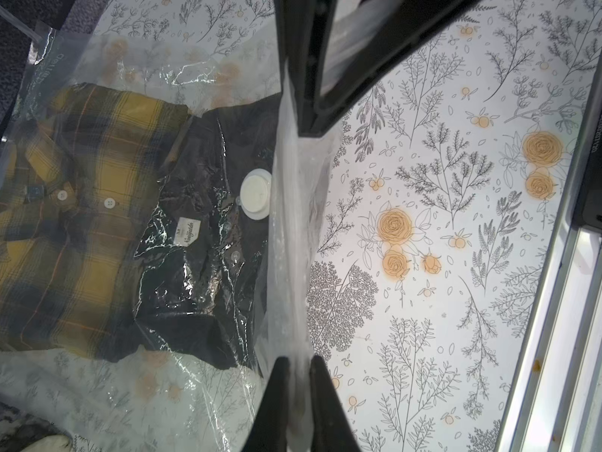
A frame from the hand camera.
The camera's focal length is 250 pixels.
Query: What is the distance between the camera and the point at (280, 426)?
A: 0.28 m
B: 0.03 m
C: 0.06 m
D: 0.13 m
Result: C
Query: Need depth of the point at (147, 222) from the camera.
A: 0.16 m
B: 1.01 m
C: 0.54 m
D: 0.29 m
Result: D
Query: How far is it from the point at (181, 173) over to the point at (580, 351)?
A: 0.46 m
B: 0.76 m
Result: A
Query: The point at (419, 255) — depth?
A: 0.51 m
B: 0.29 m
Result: B
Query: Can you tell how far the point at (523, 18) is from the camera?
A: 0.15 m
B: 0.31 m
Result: B
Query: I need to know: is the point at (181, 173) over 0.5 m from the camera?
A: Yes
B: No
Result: B
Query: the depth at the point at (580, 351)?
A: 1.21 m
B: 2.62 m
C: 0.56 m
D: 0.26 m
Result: D
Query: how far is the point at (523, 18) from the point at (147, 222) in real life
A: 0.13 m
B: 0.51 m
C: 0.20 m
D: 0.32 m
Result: B
